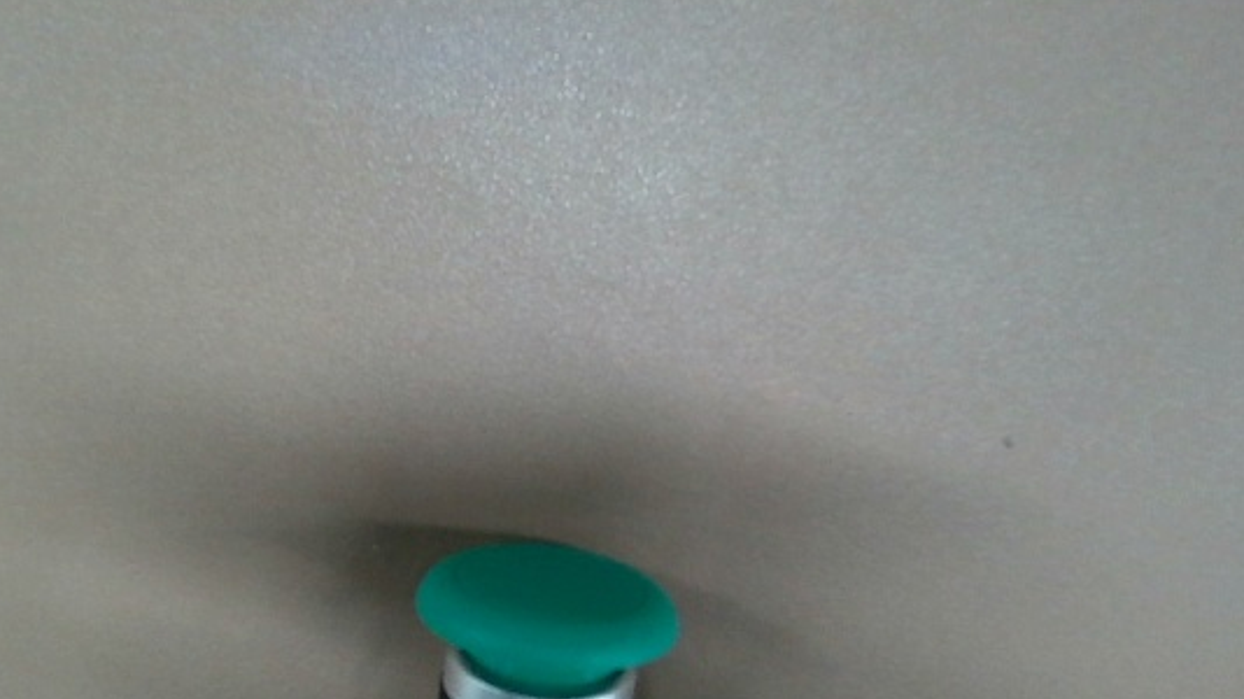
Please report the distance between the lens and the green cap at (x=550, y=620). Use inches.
approximately 4.9 in
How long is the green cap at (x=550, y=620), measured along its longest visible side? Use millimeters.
approximately 37 mm
